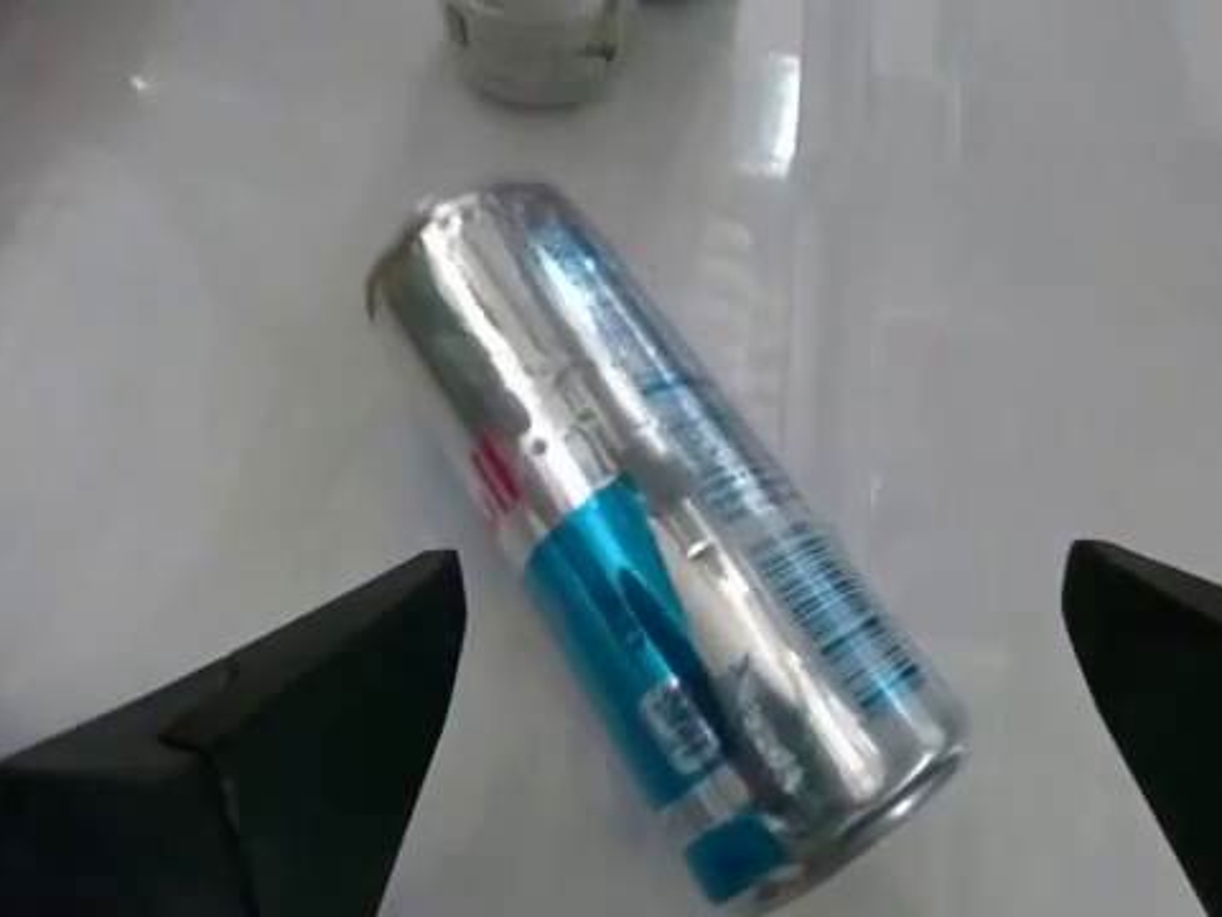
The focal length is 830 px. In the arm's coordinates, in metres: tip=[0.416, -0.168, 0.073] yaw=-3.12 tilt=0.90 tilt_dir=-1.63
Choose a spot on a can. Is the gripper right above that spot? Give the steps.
Can: pixel (780, 711)
Spot straight below the gripper: (733, 658)
Error right in the picture ≈ 0.007 m
Error up in the picture ≈ -0.007 m
Picture right, in the arm's axes = (cos(yaw), sin(yaw)) = (cos(-3.12), sin(-3.12)) = (-1.000, -0.022)
Picture up, in the arm's axes = (-sin(yaw), cos(yaw)) = (0.022, -1.000)
Move = error right · picture right + error up · picture up = 0.007 · (-1.000, -0.022) + (-0.007) · (0.022, -1.000) = (-0.007, 0.007) m
New position = tip + move = (0.416, -0.168) + (-0.007, 0.007) = (0.409, -0.161) m
Length of the move = √((-0.007)² + 0.007²) = 0.010 m
Lined up (within 0.02 m)? 0.010 < 0.02, so yes
